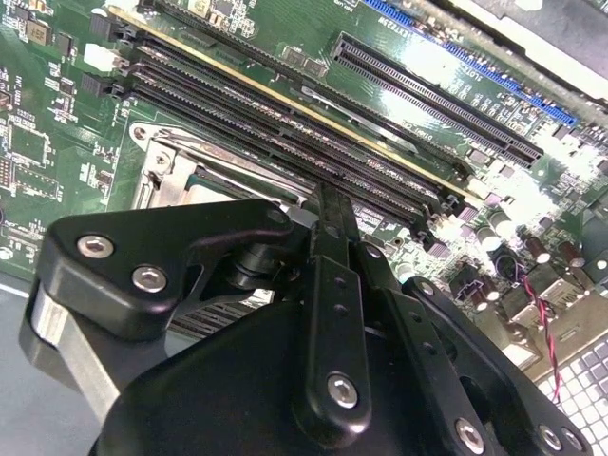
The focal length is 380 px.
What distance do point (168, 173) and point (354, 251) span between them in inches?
3.62

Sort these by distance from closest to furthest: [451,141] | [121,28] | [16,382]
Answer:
[121,28], [451,141], [16,382]

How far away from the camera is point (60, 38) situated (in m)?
0.142

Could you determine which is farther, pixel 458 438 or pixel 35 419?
pixel 35 419

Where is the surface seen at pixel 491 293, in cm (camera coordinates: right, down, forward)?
(9.2, 3.3, 18.2)

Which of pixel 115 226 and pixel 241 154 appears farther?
pixel 241 154

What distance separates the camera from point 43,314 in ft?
0.233

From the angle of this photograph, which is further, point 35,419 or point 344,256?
point 35,419

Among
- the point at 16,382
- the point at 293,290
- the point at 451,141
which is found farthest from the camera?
the point at 16,382

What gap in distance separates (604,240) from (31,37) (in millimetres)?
253

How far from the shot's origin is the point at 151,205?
0.574 ft

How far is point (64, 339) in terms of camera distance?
0.070 metres

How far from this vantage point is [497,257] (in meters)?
0.181

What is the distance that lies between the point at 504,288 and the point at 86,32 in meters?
0.222

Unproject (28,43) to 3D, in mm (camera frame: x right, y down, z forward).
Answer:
(-107, -71, 145)

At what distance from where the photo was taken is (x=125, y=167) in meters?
0.171

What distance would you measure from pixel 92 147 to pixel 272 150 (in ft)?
0.268

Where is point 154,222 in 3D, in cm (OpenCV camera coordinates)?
(-3.3, -0.1, 8.4)

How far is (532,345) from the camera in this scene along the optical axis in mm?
183

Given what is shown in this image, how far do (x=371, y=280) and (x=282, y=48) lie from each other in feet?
0.302

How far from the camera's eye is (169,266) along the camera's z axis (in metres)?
0.075

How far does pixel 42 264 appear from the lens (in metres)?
0.068
